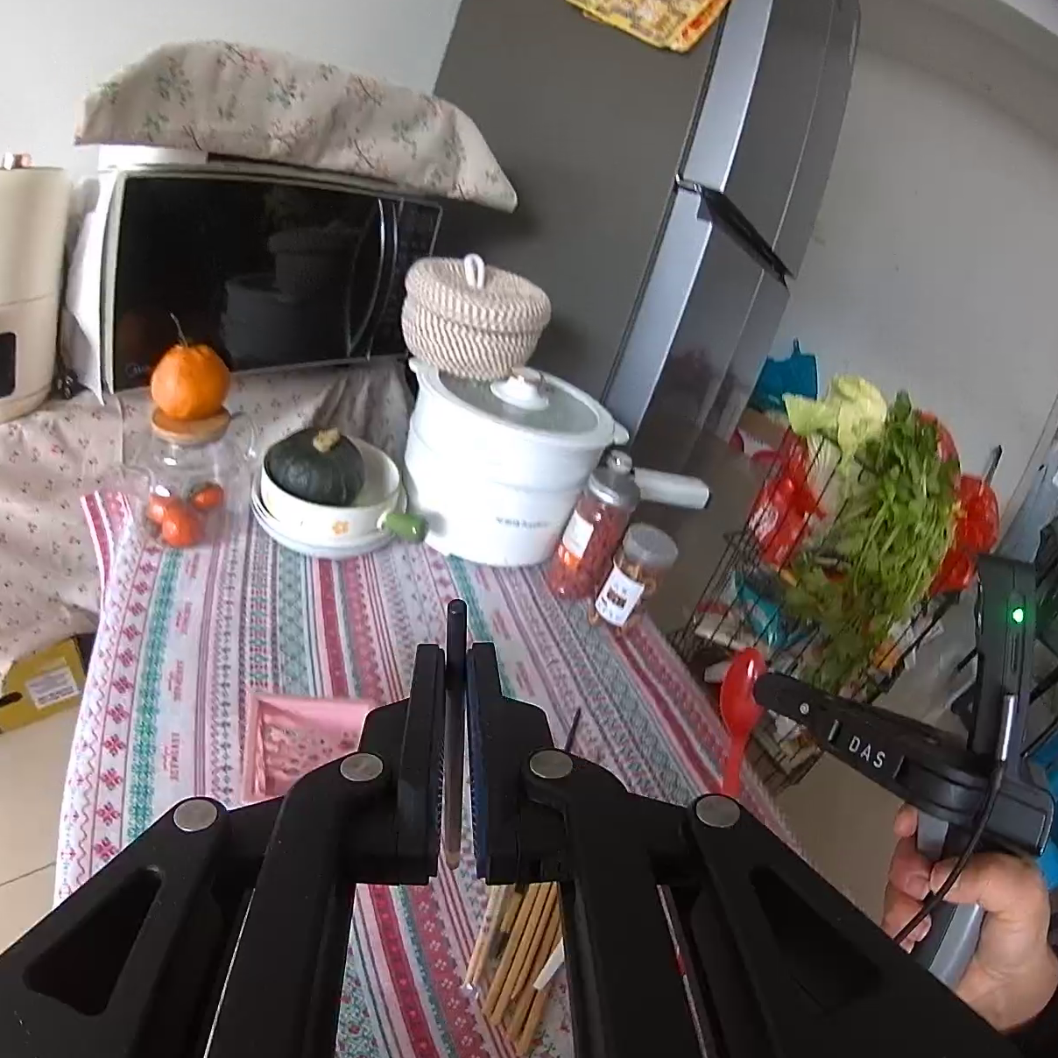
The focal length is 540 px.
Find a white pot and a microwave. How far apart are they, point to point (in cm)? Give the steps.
White pot: at (499, 459), depth ≈ 54.6 cm
Microwave: at (276, 265), depth ≈ 57.9 cm
Offset across the image ≈ 36.4 cm
Depth offset = 57.9 - 54.6 = 3.3 cm
Straight-line distance = √(offset across the image² + depth offset²) = √(36.4² + 3.3²) = 36.5 cm
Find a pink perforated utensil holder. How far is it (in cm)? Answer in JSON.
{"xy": [290, 732], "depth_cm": 32.3}
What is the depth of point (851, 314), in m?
2.145
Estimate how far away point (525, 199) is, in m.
0.796
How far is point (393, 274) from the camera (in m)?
0.703
